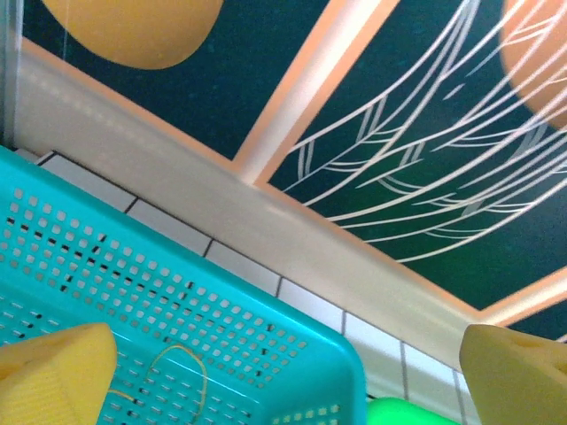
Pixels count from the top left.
The distance from the fingertips to the teal basket near <178, 252> is 7.4 inches.
